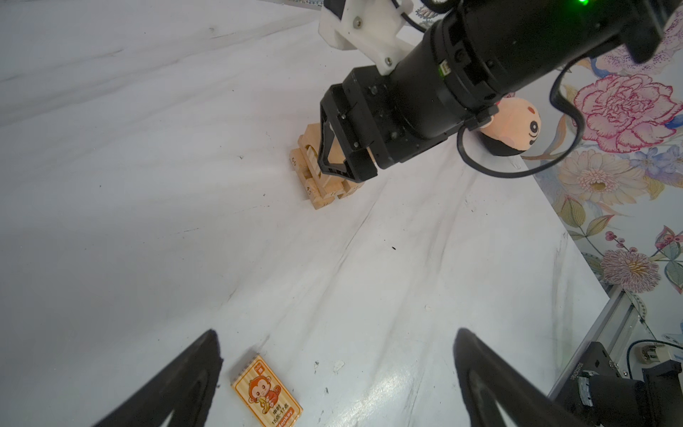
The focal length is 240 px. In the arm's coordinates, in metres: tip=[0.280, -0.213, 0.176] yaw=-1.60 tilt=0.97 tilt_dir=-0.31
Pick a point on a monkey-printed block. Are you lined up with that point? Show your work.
Monkey-printed block: pixel (266, 395)
Going straight down, the gripper lands at: (270, 338)
Offset right in the picture: about -0.002 m
Offset up in the picture: about -0.040 m
Picture right, in the arm's axes = (cos(yaw), sin(yaw)) = (cos(-1.60), sin(-1.60)) = (-0.029, -1.000)
Picture up, in the arm's axes = (-sin(yaw), cos(yaw)) = (1.000, -0.029)
Move = offset right * picture right + offset up * picture up = -0.002 * (-0.029, -1.000) + (-0.040) * (1.000, -0.029) = (-0.040, 0.003) m
New position = tip + move = (0.280, -0.213) + (-0.040, 0.003) = (0.240, -0.210) m
Length of the move = sqrt((-0.040)^2 + 0.003^2) = 0.040 m
Lined up (within 0.02 m)? 0.040 >= 0.02, so no
